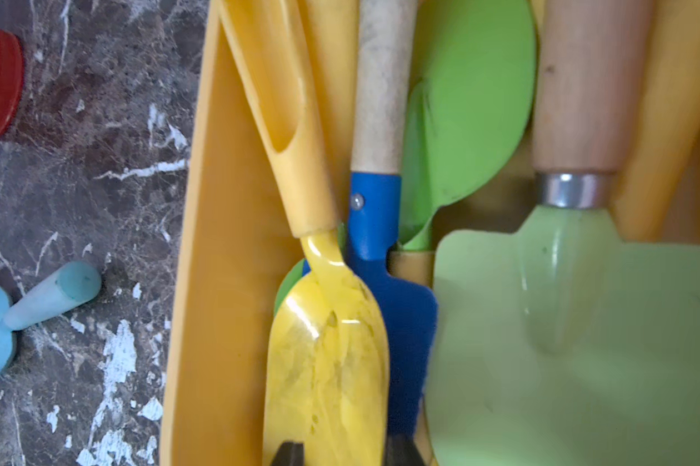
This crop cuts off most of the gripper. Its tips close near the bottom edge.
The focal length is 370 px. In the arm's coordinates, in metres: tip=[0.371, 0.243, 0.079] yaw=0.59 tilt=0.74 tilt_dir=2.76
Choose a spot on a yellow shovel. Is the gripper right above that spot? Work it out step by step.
Yellow shovel: at (328, 356)
Spot straight below the gripper: (373, 435)
Error right in the picture: about -0.021 m
Error up in the picture: about 0.020 m
Picture right, in the arm's axes = (cos(yaw), sin(yaw)) = (cos(0.59), sin(0.59)) = (0.831, 0.556)
Picture up, in the arm's axes = (-sin(yaw), cos(yaw)) = (-0.556, 0.831)
Move = error right * picture right + error up * picture up = -0.021 * (0.831, 0.556) + 0.020 * (-0.556, 0.831) = (-0.029, 0.005) m
Target = tip + move = (0.371, 0.243) + (-0.029, 0.005) = (0.342, 0.248) m
Distance to move = sqrt((-0.029)^2 + 0.005^2) = 0.029 m
Lined up (within 0.02 m)? 0.029 >= 0.02, so no
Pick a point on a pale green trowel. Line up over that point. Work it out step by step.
Pale green trowel: at (576, 395)
Spot straight below the gripper: (373, 435)
Error right in the picture: about 0.055 m
Error up in the picture: about 0.015 m
Picture right, in the arm's axes = (cos(yaw), sin(yaw)) = (cos(0.59), sin(0.59)) = (0.831, 0.556)
Picture up, in the arm's axes = (-sin(yaw), cos(yaw)) = (-0.556, 0.831)
Move = error right * picture right + error up * picture up = 0.055 * (0.831, 0.556) + 0.015 * (-0.556, 0.831) = (0.037, 0.043) m
Target = tip + move = (0.371, 0.243) + (0.037, 0.043) = (0.408, 0.286) m
Distance to move = sqrt(0.037^2 + 0.043^2) = 0.057 m
Already lined up (within 0.02 m)? 0.057 >= 0.02, so no
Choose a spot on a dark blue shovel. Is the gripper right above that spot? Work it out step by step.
Dark blue shovel: at (409, 310)
Spot straight below the gripper: (373, 435)
Error right in the picture: about 0.011 m
Error up in the picture: about 0.037 m
Picture right, in the arm's axes = (cos(yaw), sin(yaw)) = (cos(0.59), sin(0.59)) = (0.831, 0.556)
Picture up, in the arm's axes = (-sin(yaw), cos(yaw)) = (-0.556, 0.831)
Move = error right * picture right + error up * picture up = 0.011 * (0.831, 0.556) + 0.037 * (-0.556, 0.831) = (-0.011, 0.037) m
Target = tip + move = (0.371, 0.243) + (-0.011, 0.037) = (0.360, 0.280) m
Distance to move = sqrt((-0.011)^2 + 0.037^2) = 0.039 m
Lined up (within 0.02 m)? 0.039 >= 0.02, so no
